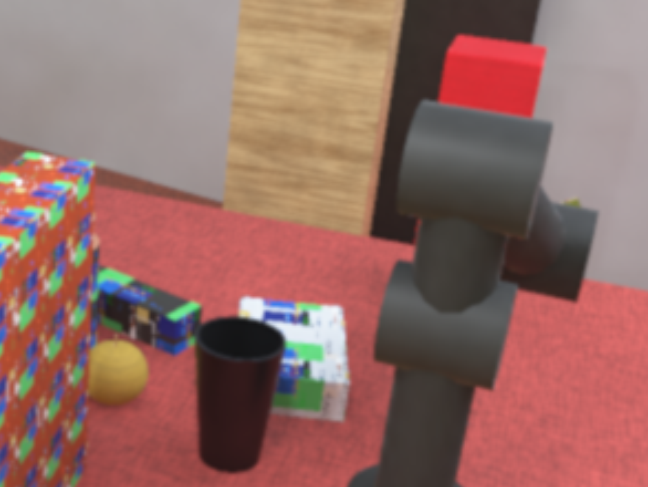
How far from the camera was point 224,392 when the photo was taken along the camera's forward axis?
2.718 ft

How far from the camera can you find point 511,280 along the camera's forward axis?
866 millimetres

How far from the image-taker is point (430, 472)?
2.531 feet

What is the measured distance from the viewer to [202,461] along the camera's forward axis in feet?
2.874

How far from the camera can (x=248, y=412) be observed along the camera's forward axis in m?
0.840

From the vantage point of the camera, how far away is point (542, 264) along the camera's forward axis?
0.839 meters

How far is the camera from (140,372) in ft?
3.018

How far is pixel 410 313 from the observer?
2.375 ft
